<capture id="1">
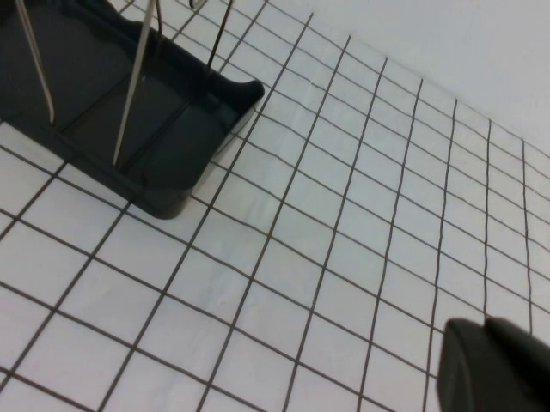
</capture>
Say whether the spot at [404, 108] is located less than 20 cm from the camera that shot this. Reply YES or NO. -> NO
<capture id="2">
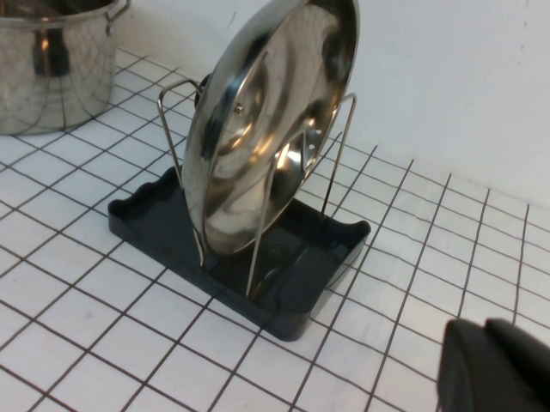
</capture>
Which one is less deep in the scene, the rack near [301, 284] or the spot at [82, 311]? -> From the camera's viewpoint, the closer of the rack near [301, 284] and the spot at [82, 311] is the spot at [82, 311].
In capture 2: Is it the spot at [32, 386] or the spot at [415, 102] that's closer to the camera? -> Between the spot at [32, 386] and the spot at [415, 102], the one closer to the camera is the spot at [32, 386].
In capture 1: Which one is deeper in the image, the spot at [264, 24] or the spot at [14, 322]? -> Of the two, the spot at [14, 322] and the spot at [264, 24], the farther is the spot at [264, 24].
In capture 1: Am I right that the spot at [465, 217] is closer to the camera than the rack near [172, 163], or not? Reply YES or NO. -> NO
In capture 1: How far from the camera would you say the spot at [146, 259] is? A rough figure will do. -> The picture puts the spot at [146, 259] at a depth of 34 cm.
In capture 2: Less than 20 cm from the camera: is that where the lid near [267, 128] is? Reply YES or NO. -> NO
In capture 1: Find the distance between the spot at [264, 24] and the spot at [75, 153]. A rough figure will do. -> The direct distance between the spot at [264, 24] and the spot at [75, 153] works out to 27 cm.
